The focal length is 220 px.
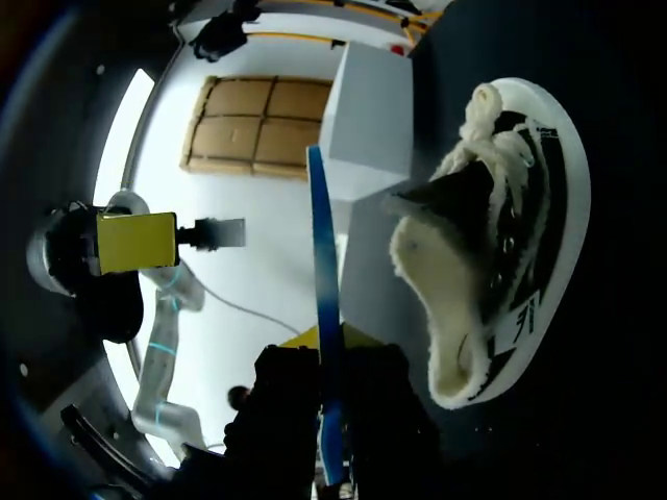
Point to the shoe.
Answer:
(500, 281)

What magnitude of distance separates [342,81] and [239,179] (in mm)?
1328

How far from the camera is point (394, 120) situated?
32.9cm

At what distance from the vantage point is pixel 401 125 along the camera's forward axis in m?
0.33

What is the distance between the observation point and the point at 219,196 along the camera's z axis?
55.72 inches

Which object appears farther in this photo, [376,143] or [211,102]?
[211,102]

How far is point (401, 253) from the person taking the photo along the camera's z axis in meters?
0.15

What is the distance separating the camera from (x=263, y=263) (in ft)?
5.00

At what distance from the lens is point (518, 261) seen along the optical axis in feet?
0.25

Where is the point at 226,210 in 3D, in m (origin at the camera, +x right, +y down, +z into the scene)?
(-0.758, -0.254, 1.436)

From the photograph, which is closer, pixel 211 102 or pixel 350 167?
pixel 350 167

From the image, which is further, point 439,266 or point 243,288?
point 243,288

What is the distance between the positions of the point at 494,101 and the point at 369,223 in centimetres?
44.0

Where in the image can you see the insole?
(325, 270)

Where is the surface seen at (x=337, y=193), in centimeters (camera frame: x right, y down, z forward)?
(1.1, -14.7, 59.7)

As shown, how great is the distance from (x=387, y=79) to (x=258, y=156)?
1.19m

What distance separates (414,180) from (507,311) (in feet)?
0.94

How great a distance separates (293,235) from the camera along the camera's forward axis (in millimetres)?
1539

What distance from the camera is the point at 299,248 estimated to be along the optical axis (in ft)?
5.11
